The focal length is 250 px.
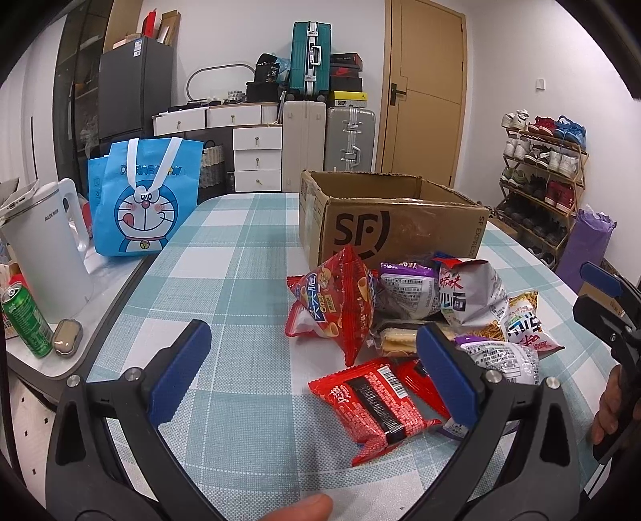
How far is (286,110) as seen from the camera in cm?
186.2

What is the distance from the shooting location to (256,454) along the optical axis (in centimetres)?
15.1

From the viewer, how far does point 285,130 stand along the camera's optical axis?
1.951 metres

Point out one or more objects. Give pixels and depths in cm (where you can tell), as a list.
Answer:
- black band (381,405)
- blue cartoon-cat tote bag (140,196): 52.0 cm
- checked tablecloth (240,241): 47.1 cm

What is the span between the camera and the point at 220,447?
151 mm

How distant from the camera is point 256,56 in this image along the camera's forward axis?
2074mm

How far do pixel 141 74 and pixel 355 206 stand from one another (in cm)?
281.8

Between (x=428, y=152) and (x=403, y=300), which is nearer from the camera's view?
(x=403, y=300)

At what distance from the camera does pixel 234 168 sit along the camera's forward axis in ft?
7.107

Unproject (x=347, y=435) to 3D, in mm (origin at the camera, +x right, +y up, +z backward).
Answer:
(30, -162, -172)

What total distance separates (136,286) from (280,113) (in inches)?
75.79

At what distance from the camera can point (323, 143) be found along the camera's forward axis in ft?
6.603

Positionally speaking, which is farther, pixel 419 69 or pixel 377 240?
pixel 419 69

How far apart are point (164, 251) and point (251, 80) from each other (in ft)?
8.636

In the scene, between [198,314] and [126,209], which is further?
[126,209]

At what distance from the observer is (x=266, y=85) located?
1.854 metres

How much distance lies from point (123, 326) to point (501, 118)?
363.7cm

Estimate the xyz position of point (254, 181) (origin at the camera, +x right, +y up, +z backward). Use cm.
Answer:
(-55.4, 66.4, -223.3)
